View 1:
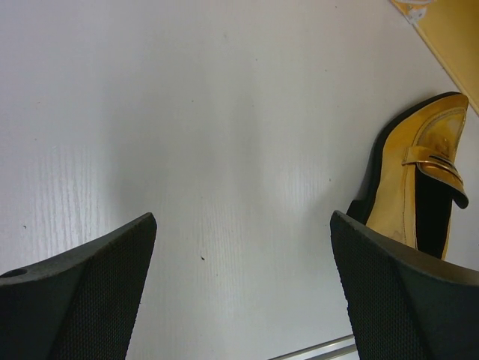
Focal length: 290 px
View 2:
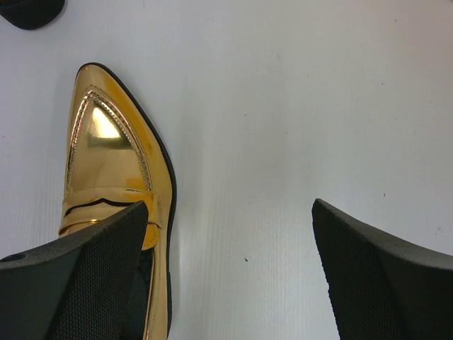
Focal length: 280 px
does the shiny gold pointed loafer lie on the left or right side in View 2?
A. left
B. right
A
